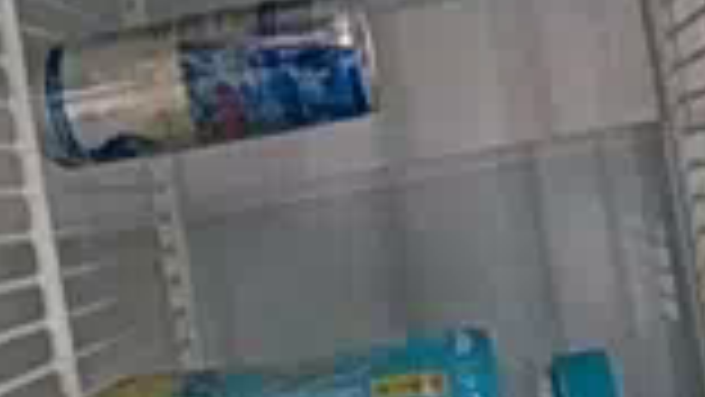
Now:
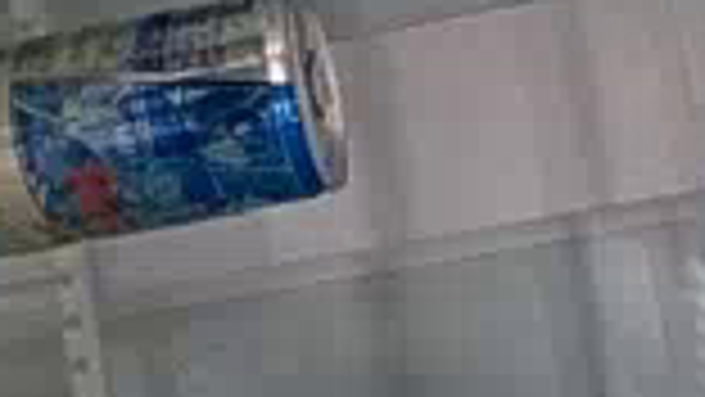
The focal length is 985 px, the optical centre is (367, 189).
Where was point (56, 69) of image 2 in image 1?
[207, 35]
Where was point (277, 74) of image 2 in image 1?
[345, 39]
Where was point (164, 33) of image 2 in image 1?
[274, 13]
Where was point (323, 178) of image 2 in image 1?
[369, 105]
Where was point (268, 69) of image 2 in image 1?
[339, 37]
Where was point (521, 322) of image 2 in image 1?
[490, 222]
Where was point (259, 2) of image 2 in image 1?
out of view
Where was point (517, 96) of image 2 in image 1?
[489, 59]
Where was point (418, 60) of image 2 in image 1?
[418, 32]
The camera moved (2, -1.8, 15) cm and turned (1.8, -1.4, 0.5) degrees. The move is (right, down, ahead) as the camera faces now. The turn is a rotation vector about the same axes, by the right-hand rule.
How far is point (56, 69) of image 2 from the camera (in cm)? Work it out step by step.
Same point in image 1: (207, 35)
Lens distortion: small
Corrected for the turn = (207, 35) rotated by (-1.8, 1.4, -0.5) degrees = (231, 68)
Disparity in x = 231 - 56 = 175 px
Pixels from centre = 231 - 367 = -136 px
Depth = (focal length * move right - pixels from centre * move ahead) / disparity = (985 * 2 - (-136) * 15) / 175 = (1970 - (-2040)) / 175 = 4010 / 175 = 22.9 cm
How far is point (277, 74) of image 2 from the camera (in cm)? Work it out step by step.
Same point in image 1: (345, 39)
Lens distortion: small
Corrected for the turn = (345, 39) rotated by (-1.8, 1.4, -0.5) degrees = (368, 71)
Disparity in x = 368 - 277 = 91 px
Pixels from centre = 368 - 367 = 1 px
Depth = (focal length * move right - pixels from centre * move ahead) / disparity = (985 * 2 - 1 * 15) / 91 = (1970 - 15) / 91 = 1955 / 91 = 21.5 cm
